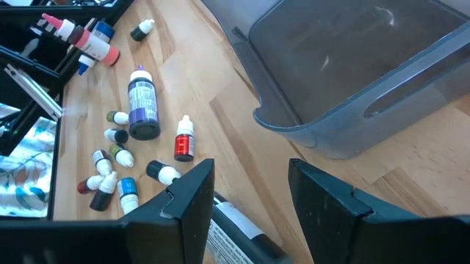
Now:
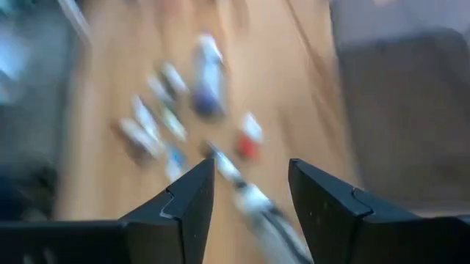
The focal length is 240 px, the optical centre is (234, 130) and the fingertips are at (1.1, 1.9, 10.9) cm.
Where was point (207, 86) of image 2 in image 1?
[143, 106]
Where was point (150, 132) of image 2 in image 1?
[105, 174]
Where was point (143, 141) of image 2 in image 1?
[102, 187]
